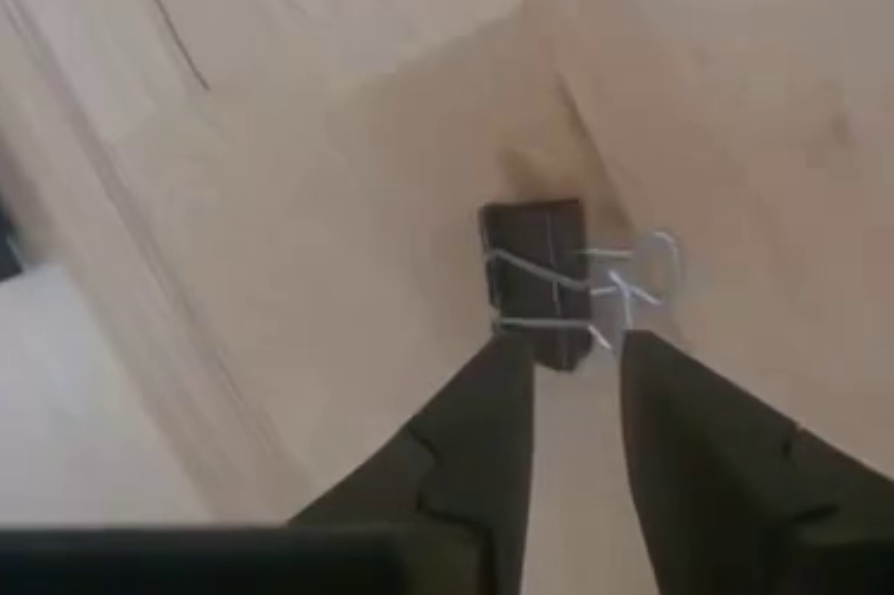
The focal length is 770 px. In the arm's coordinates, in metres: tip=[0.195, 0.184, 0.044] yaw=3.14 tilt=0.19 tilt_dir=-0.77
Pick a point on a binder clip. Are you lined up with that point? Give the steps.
Binder clip: at (539, 285)
Going straight down, the gripper lands at: (601, 272)
Offset right in the image ≈ -0.012 m
Offset up in the image ≈ -0.002 m
Image right, in the arm's axes = (cos(yaw), sin(yaw)) = (cos(3.14), sin(3.14)) = (-1.000, 0.002)
Image up, in the arm's axes = (-sin(yaw), cos(yaw)) = (-0.002, -1.000)
Move = offset right × image right + offset up × image up = -0.012 × (-1.000, 0.002) + (-0.002) × (-0.002, -1.000) = (0.012, 0.002) m
Target = tip + move = (0.195, 0.184) + (0.012, 0.002) = (0.207, 0.186) m
Distance to move = √(0.012² + 0.002²) = 0.012 m
Lined up (within 0.02 m)? 0.012 < 0.02, so yes
